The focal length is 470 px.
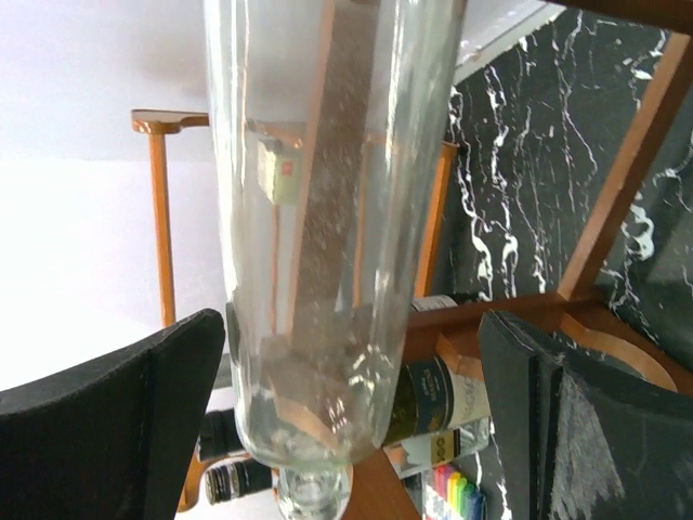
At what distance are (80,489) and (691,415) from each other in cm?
9.4

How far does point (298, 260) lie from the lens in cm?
12.2

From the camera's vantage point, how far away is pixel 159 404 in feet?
0.35

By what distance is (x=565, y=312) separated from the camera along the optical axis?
328 millimetres

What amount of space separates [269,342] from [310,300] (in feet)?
0.06

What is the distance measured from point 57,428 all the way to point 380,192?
0.08 m

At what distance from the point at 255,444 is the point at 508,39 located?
1.348 ft

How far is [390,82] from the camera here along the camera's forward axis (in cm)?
10.2

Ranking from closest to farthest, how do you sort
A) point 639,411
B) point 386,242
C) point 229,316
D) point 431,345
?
1. point 639,411
2. point 386,242
3. point 229,316
4. point 431,345

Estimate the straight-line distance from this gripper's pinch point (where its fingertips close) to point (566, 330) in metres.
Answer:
0.24

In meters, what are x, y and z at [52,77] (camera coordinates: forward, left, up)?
(0.491, 0.296, 0.184)

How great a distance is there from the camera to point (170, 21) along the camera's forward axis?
1.345 ft

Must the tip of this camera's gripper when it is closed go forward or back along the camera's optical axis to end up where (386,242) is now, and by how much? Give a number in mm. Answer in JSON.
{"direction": "back", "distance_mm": 28}

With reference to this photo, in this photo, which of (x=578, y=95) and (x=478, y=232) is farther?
(x=478, y=232)

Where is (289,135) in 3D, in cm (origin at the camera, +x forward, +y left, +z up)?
(10.8, 1.3, 2.8)

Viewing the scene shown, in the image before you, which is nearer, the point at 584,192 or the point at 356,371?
the point at 356,371

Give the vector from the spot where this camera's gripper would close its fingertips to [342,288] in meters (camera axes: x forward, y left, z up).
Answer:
(-0.023, 0.003, 0.011)

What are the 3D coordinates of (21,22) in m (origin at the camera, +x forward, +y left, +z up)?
(0.402, 0.266, 0.195)

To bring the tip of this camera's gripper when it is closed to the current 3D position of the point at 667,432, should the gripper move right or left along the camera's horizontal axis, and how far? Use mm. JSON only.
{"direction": "right", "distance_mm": 38}

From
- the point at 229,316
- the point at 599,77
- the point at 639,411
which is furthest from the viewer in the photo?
the point at 599,77

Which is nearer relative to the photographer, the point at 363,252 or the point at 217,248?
the point at 363,252

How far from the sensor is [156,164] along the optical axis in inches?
17.90

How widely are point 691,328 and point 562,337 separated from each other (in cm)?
8.3

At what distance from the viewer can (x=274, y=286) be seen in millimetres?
126

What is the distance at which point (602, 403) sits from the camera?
71 mm

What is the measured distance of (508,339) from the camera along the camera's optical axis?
0.12 meters

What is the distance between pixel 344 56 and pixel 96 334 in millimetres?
738
